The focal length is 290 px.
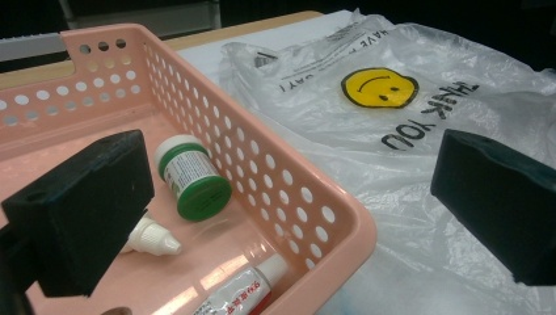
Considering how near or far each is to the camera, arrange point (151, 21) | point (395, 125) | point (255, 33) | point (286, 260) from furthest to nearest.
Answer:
point (151, 21) > point (255, 33) > point (395, 125) > point (286, 260)

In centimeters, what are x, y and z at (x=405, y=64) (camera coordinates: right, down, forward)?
(18.9, -13.8, 42.0)

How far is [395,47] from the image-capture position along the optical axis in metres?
0.439

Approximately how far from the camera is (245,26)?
1.772ft

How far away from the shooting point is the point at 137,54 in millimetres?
277

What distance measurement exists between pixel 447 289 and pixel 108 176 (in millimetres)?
206

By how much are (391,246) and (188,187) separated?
5.83 inches

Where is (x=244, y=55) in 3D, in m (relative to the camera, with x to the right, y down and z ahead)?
(-0.046, -0.138, 0.385)

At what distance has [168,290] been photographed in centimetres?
17.2

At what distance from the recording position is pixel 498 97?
0.356m

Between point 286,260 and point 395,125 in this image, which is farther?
point 395,125

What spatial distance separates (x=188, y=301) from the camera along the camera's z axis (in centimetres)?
16.8

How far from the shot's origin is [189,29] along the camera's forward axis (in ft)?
5.557

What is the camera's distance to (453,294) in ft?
0.591

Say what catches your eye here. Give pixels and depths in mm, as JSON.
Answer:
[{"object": "jar", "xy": [192, 177], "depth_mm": 190}, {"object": "dropper bottle", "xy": [154, 238], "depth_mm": 172}]

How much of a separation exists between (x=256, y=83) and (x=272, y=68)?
0.135 feet

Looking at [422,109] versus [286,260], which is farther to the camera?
[422,109]
